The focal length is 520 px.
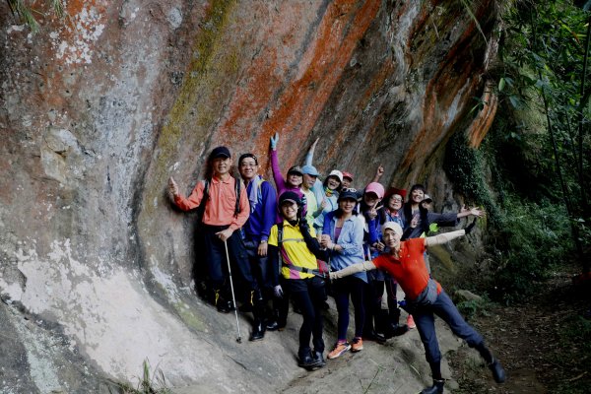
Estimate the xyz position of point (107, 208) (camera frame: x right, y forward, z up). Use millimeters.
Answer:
(-2022, 5570, -122)

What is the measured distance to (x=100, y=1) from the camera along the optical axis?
17.4 ft

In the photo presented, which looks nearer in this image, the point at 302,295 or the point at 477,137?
the point at 302,295

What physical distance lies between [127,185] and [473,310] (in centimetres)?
781

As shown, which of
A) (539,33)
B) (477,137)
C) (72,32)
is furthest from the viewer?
(477,137)

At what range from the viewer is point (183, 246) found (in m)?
6.67

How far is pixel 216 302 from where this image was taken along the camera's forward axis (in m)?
6.62

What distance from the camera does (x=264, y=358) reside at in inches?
246

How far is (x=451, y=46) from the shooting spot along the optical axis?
12.1 metres

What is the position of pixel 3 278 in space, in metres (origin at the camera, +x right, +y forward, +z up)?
(-2.54, 4.50, -0.71)

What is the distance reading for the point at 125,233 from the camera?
5781mm

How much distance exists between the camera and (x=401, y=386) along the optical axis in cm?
670

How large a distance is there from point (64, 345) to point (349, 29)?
6.19 m

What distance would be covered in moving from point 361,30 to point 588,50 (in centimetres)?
500

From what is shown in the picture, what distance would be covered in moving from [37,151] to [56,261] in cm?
109

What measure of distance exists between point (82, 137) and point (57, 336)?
2.01m

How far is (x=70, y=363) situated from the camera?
4504 mm

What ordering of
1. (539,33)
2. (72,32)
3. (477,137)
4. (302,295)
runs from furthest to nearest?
1. (477,137)
2. (539,33)
3. (302,295)
4. (72,32)

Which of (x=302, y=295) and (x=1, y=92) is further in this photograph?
(x=302, y=295)

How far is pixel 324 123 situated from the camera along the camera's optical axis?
9.01 metres

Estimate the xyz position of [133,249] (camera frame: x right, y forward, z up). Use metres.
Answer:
(-1.84, 5.87, -0.60)

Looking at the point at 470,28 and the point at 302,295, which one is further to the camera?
the point at 470,28

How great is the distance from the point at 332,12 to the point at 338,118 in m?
2.08
